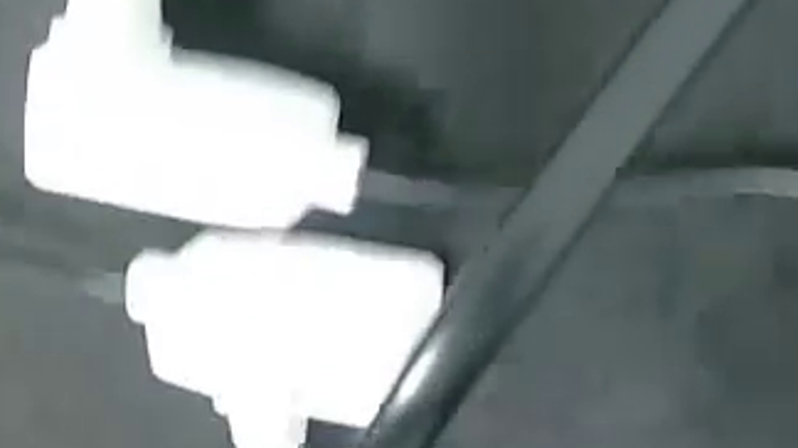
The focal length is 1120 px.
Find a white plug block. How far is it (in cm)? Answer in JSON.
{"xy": [282, 304], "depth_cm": 19.6}
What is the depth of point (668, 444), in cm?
21.4
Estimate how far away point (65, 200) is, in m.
0.229
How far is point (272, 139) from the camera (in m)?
0.185
